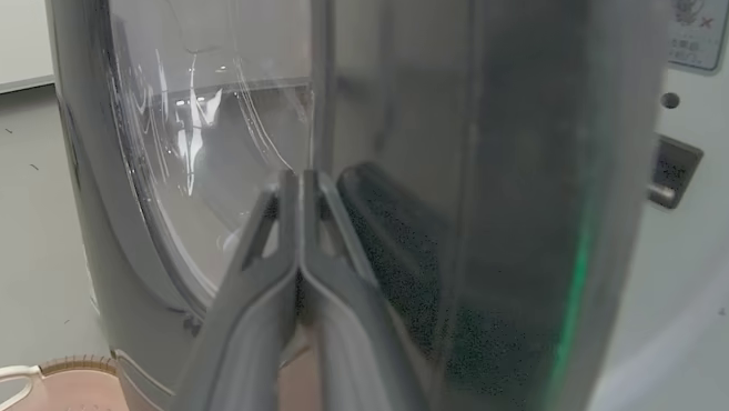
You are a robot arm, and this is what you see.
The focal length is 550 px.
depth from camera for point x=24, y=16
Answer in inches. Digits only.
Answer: 35.9
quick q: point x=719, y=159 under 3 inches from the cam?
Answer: no
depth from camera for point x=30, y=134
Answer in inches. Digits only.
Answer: 41.0
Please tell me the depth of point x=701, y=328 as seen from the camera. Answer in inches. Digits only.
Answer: 6.6
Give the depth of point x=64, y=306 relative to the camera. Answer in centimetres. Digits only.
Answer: 65.2
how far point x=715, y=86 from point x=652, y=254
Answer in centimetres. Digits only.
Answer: 5.3
